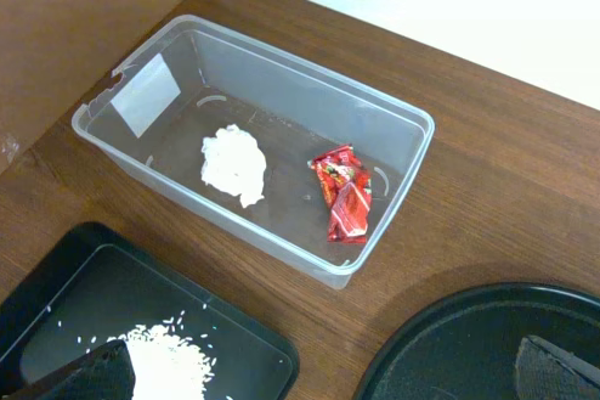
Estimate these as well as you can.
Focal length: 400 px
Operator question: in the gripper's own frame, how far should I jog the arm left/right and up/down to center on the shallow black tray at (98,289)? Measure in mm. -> It's 234 millimeters left and 168 millimeters down.
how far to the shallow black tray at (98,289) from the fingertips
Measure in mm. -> It's 386 millimeters.
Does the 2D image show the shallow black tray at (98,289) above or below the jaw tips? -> The shallow black tray at (98,289) appears above the jaw tips in the 2D image.
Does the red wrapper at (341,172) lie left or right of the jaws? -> From what I can see, right.
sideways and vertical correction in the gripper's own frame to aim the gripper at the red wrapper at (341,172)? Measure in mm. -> Move the gripper 14 millimeters right and 70 millimeters down.
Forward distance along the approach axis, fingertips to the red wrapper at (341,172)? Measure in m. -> Around 0.336 meters forward.
